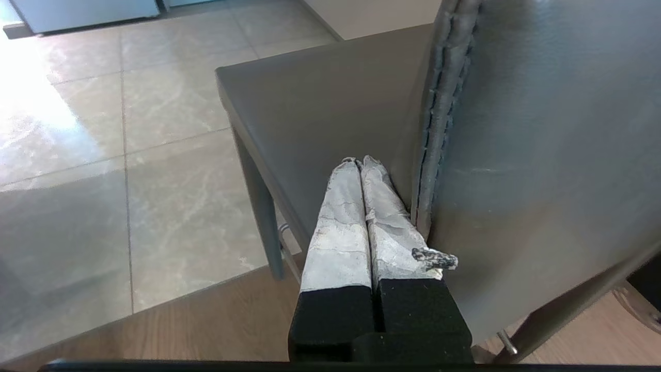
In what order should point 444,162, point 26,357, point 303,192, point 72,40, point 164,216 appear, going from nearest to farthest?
point 444,162
point 303,192
point 26,357
point 164,216
point 72,40

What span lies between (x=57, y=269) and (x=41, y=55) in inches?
42.25

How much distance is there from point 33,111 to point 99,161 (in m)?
0.388

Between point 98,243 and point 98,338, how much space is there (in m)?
0.251

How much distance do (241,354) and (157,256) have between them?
335 mm

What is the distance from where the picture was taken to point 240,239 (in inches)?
34.97

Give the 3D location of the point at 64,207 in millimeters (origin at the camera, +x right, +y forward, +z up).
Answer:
(-739, 927, -50)

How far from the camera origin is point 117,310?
2.509ft

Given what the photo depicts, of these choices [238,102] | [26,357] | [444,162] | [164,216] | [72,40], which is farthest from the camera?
[72,40]

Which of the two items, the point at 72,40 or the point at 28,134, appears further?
the point at 72,40

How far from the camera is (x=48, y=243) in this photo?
0.859m

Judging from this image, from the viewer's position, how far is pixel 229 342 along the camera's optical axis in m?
0.733

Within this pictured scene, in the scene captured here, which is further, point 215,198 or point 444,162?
point 215,198

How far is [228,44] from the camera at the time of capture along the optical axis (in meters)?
1.480

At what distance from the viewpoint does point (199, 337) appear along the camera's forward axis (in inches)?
28.98

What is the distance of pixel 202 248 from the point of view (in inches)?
34.15

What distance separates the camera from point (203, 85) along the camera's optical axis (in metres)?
1.291

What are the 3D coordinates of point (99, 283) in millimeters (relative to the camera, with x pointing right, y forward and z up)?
(-554, 801, -224)

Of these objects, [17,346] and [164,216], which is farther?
[164,216]

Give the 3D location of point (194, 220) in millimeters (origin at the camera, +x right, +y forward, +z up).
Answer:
(-372, 919, -83)

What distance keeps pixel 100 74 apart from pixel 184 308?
1.068 m

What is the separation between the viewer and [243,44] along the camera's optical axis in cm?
148.5

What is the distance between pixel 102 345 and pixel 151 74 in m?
1.024
